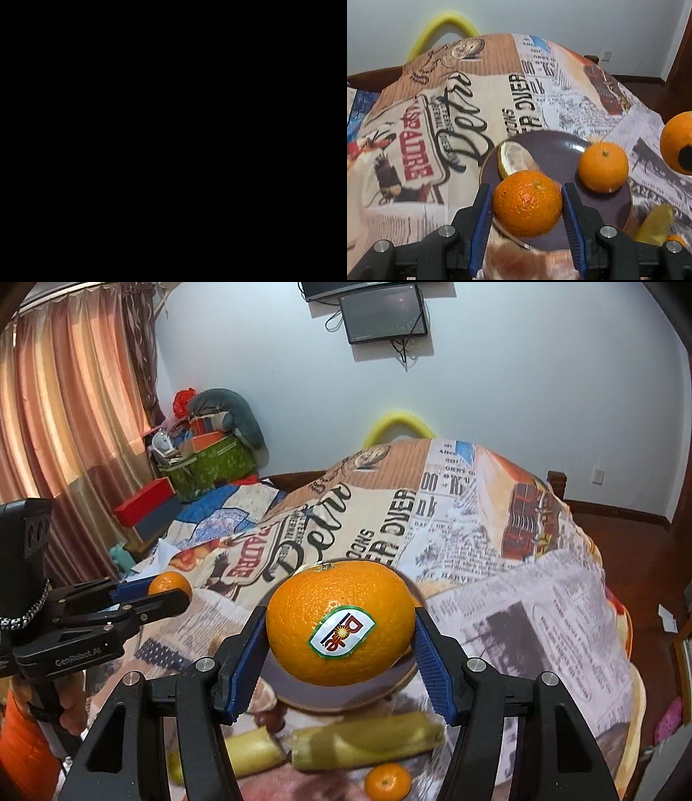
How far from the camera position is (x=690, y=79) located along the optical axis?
1633 mm

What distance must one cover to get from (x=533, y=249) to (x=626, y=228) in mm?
122

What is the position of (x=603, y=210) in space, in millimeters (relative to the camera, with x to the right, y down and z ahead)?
(105, 89, 259)

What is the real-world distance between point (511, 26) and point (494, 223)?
4.617 ft

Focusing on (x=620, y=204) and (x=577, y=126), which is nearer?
(x=620, y=204)

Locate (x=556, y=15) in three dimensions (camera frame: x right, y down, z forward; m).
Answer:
(0.249, -0.865, 1.363)

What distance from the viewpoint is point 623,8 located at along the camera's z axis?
4.642ft

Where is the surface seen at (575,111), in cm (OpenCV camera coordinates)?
(11.4, -5.8, 44.0)

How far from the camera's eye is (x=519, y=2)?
4.080ft

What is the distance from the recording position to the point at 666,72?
1942mm

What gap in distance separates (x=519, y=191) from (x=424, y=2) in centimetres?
141.1

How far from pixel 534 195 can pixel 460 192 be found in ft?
0.57

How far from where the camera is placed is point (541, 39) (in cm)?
67.4

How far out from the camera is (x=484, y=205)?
3.98 inches

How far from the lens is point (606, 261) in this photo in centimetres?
6.6

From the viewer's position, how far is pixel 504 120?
39.2 cm

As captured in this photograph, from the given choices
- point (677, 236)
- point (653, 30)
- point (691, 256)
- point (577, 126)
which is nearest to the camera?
point (691, 256)

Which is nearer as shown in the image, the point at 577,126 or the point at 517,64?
the point at 577,126

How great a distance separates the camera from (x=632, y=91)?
1833mm

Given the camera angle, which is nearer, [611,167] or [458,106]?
[611,167]

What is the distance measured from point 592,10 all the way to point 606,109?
1.33m

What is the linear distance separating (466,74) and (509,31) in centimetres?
106.8

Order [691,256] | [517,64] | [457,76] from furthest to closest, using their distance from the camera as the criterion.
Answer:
[517,64]
[457,76]
[691,256]
